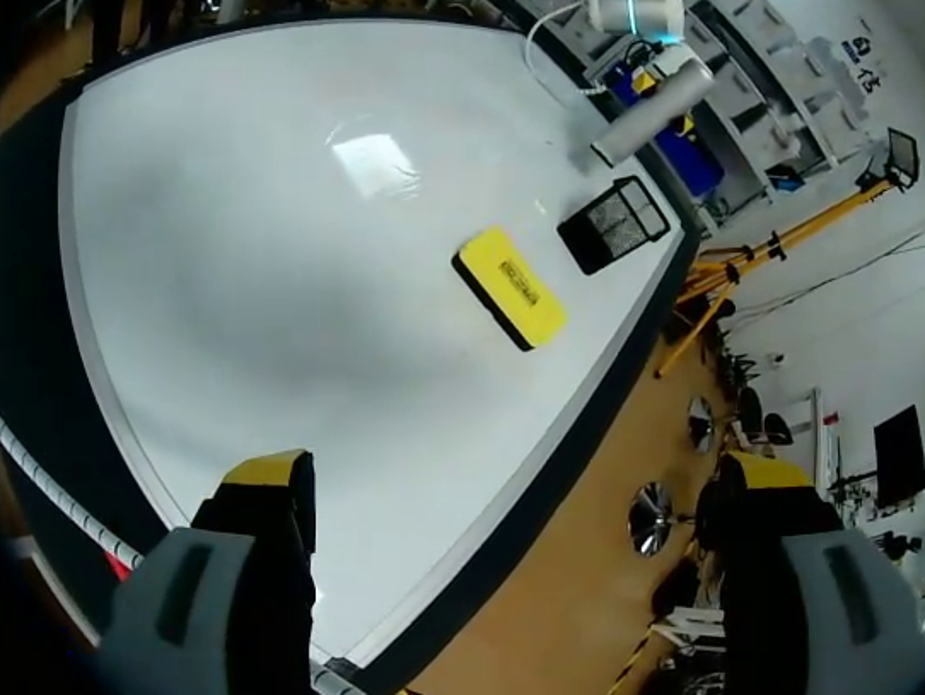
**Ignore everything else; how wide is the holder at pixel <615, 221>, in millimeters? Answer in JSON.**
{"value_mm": 73}

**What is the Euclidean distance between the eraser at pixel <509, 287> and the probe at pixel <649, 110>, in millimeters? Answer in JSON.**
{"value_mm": 286}

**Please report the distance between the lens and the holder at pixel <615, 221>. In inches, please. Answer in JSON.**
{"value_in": 15.0}

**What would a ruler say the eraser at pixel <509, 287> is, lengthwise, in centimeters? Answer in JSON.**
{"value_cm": 11.2}

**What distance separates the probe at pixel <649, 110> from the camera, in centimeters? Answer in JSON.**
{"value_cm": 37.3}

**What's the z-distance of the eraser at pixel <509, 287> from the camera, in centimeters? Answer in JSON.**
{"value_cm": 31.0}

